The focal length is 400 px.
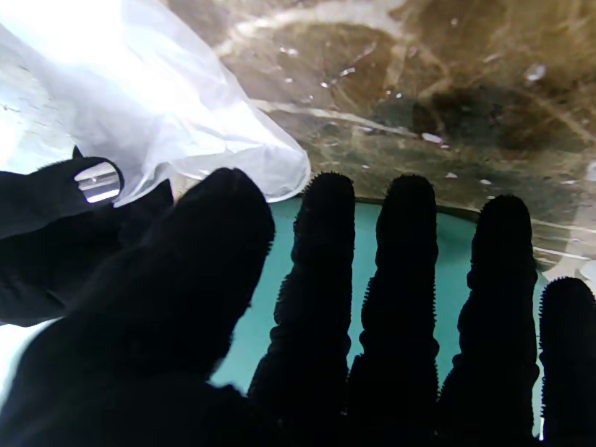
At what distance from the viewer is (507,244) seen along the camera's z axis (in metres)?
0.111

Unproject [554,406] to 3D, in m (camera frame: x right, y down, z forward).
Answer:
(0.073, 0.053, 0.101)

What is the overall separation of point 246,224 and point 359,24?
0.176ft

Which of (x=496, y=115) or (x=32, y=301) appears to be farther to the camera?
(x=32, y=301)

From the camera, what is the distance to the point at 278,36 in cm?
10.8

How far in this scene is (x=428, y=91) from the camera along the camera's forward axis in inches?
4.08

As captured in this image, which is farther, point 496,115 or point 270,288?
point 270,288

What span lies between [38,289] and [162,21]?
14.8 cm

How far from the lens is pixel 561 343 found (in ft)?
0.364

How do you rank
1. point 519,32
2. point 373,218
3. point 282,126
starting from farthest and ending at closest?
point 373,218
point 282,126
point 519,32

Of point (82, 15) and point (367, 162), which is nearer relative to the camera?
point (82, 15)

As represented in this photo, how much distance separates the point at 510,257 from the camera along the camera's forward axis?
110 millimetres

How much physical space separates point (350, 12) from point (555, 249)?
169mm

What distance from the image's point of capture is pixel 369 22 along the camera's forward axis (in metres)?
0.089

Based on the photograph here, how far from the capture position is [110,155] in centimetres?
19.9

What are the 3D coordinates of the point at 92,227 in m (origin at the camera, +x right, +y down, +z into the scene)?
(-0.102, 0.002, 0.221)

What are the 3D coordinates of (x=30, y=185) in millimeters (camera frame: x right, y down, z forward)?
(-105, -15, 177)

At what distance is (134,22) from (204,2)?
33mm

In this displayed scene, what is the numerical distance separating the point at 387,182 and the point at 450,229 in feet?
0.123

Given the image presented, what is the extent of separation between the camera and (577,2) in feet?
0.206

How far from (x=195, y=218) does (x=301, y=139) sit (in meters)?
0.099

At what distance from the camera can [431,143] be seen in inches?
5.14

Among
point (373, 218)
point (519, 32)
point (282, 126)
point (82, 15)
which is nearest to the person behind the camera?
point (519, 32)
